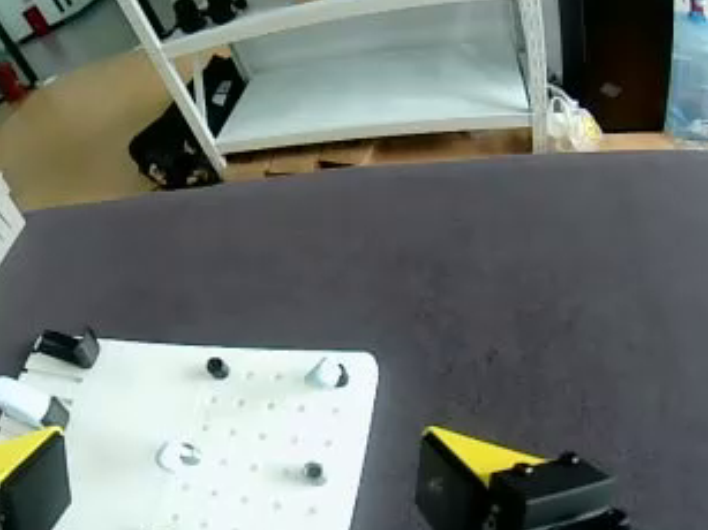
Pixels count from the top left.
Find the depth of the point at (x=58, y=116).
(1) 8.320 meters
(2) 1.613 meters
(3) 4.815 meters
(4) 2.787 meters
4

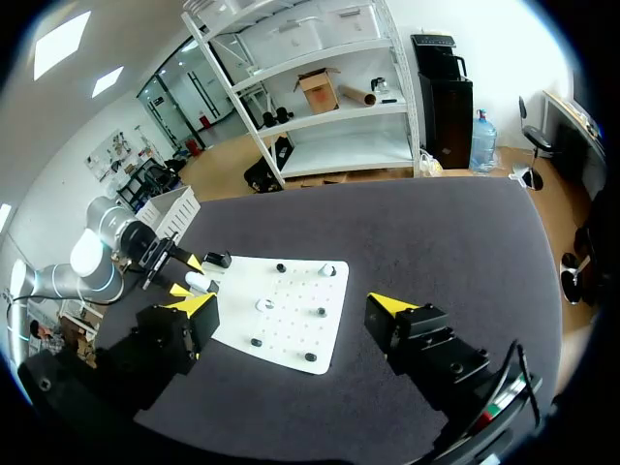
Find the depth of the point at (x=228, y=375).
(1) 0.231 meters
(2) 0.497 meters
1

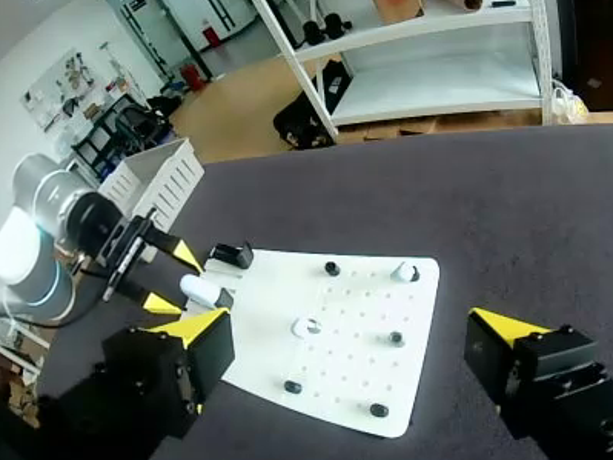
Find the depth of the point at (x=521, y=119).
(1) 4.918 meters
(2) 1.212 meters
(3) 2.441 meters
2

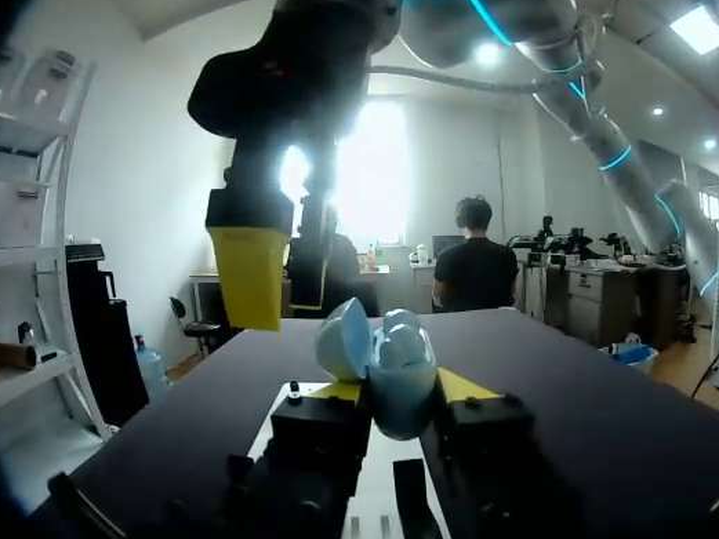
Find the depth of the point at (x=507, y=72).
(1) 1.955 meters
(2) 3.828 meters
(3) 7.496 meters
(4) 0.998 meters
1

